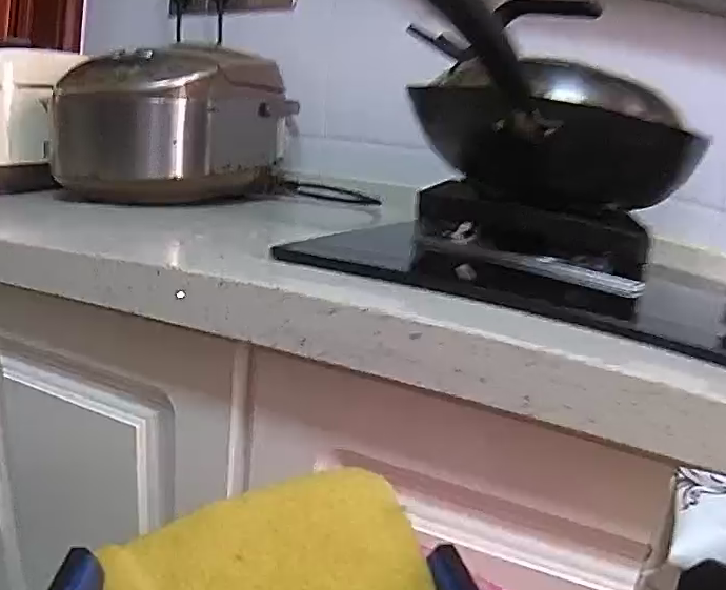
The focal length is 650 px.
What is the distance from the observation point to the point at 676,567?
0.145m

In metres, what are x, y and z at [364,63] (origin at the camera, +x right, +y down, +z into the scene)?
(0.011, -0.361, 0.970)

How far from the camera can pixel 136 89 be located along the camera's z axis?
0.703m

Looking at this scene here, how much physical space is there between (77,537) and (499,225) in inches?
19.64

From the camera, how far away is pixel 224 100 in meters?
0.765

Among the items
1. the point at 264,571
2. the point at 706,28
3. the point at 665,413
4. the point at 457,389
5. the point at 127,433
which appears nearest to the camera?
the point at 264,571

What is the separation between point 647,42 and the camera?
80.2 cm

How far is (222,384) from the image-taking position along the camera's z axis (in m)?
0.448

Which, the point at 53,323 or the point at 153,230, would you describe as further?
the point at 153,230

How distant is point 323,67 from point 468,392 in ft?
2.544

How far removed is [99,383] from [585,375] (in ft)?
1.265

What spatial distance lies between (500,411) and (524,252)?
232 millimetres

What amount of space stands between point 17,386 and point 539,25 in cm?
81.3

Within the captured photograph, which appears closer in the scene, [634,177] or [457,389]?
[457,389]

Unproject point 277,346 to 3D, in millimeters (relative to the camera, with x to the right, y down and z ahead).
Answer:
(-52, 31, 393)

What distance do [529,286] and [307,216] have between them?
1.122ft

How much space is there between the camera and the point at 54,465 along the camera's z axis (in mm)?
552

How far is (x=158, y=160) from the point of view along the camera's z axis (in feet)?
2.406

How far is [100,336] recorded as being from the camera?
48.9 centimetres

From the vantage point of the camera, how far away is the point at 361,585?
10.8cm

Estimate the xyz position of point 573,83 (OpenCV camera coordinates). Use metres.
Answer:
(0.185, -0.186, 0.525)

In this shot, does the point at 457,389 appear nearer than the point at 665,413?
No

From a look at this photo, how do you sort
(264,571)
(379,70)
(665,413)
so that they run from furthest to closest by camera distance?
1. (379,70)
2. (665,413)
3. (264,571)
